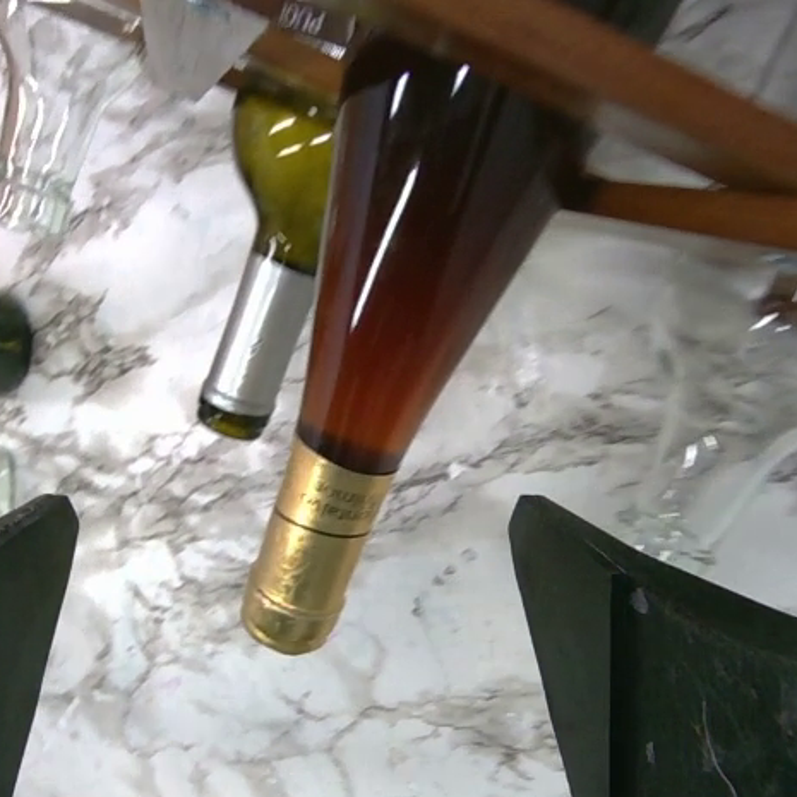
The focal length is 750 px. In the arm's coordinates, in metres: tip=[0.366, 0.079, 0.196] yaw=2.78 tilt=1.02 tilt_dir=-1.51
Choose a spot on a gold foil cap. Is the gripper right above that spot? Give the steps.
Gold foil cap: at (317, 545)
Spot straight below the gripper: (557, 468)
Gap right in the image ≈ -0.022 m
Gap up in the image ≈ -0.015 m
Image right, in the arm's axes = (cos(yaw), sin(yaw)) = (cos(2.78), sin(2.78)) = (-0.935, 0.354)
Image up, in the arm's axes = (-sin(yaw), cos(yaw)) = (-0.354, -0.935)
Move = gap right · image right + gap up · image up = -0.022 · (-0.935, 0.354) + (-0.015) · (-0.354, -0.935) = (0.026, 0.006) m
Goal = tip + move = (0.366, 0.079) + (0.026, 0.006) = (0.392, 0.085) m
Distance to move = √(0.026² + 0.006²) = 0.027 m
Lined up (within 0.02 m)? 0.027 ≥ 0.02, so no
